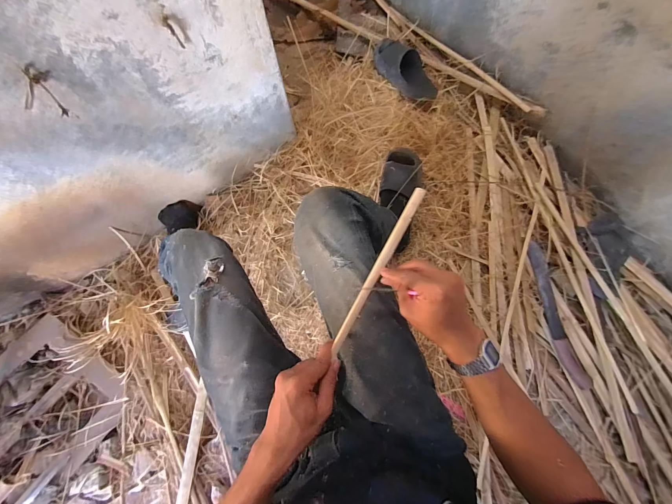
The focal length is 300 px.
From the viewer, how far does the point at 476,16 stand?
977 mm

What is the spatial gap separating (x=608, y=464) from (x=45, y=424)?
4.811 ft

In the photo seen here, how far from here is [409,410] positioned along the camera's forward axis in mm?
441

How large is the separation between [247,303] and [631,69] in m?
0.994

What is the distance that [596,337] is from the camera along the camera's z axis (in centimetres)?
79.2

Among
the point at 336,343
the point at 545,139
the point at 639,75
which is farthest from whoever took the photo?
the point at 545,139

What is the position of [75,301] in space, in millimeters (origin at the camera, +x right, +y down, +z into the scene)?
(-814, 155, 944)

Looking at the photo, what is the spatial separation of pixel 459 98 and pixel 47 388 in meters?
1.587

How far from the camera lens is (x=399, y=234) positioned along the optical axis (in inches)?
17.10

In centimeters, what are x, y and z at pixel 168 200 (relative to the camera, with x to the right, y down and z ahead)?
(-50.3, -15.6, 90.8)

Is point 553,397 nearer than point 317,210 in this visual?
No

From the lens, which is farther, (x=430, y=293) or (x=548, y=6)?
(x=548, y=6)

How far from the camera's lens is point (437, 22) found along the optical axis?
1.115 metres

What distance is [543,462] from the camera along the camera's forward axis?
352mm

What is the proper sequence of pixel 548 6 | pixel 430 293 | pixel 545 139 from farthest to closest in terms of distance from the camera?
pixel 545 139 → pixel 548 6 → pixel 430 293

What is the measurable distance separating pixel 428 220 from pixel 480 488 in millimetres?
694

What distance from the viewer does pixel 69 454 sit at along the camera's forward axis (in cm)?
82.7

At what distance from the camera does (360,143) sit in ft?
3.377

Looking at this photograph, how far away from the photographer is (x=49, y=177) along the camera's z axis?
2.182ft

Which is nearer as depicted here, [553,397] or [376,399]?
[376,399]

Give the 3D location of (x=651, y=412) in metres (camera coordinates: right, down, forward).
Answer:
(0.817, 0.416, 0.784)

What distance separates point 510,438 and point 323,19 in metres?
1.463

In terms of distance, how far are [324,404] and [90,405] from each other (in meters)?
0.893
